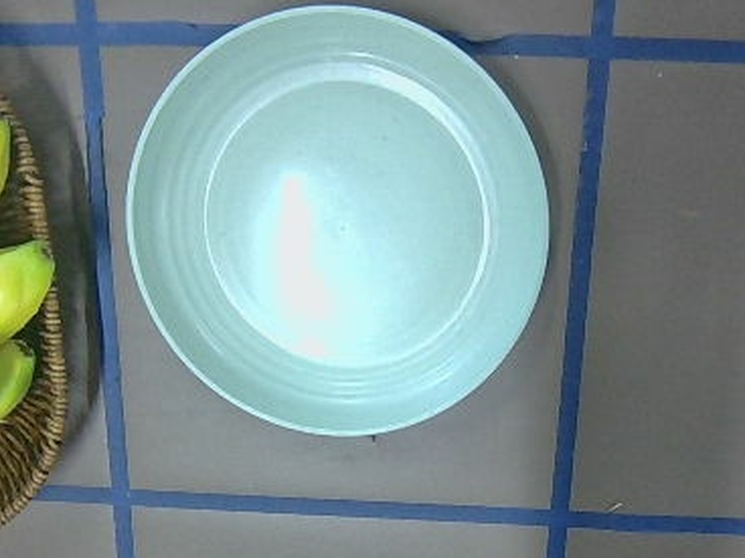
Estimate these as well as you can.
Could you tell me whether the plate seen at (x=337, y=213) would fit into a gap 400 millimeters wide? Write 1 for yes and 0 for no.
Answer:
1
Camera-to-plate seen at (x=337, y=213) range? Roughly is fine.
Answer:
454 millimeters.
